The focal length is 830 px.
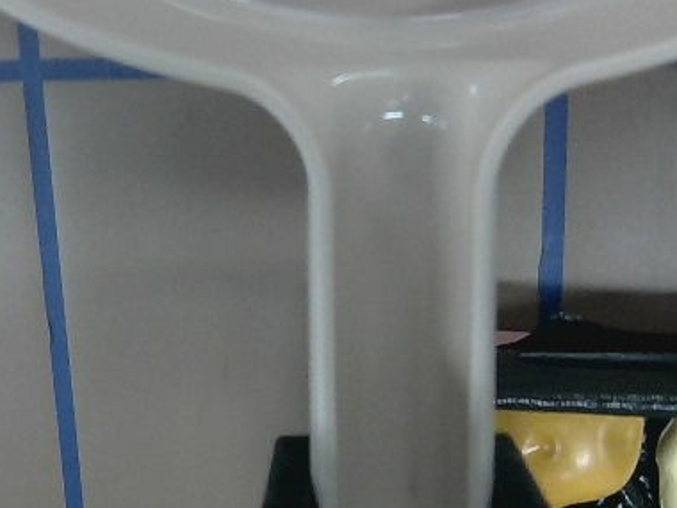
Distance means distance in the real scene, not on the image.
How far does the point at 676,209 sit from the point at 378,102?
268 millimetres

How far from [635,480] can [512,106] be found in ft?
0.875

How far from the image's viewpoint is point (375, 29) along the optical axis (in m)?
0.188

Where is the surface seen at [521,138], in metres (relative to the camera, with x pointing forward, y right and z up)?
(0.375, 0.082, 0.052)

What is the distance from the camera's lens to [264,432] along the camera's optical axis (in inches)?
16.42

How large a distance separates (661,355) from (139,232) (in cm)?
24.3

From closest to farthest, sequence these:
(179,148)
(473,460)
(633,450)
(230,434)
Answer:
(473,460) → (633,450) → (179,148) → (230,434)

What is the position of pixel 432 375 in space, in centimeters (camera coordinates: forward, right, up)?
(14.8, 1.7, -2.2)

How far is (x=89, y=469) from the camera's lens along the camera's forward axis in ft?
1.418

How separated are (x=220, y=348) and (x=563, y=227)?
0.174 metres

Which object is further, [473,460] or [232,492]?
[232,492]

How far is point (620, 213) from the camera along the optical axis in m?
0.377

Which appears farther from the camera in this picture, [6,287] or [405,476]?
[6,287]

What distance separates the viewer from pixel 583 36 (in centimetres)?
16.7

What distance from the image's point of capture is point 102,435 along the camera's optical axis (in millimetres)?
427

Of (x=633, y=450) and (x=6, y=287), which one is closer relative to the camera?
(x=633, y=450)

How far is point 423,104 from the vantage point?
0.482ft

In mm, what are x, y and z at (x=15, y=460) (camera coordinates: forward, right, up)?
(435, -170, -109)

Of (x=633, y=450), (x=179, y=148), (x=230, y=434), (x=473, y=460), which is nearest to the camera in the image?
(x=473, y=460)

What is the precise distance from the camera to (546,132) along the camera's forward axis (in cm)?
37.3

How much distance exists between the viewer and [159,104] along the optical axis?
388mm

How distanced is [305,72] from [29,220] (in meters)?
0.298

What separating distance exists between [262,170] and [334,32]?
20.8 cm
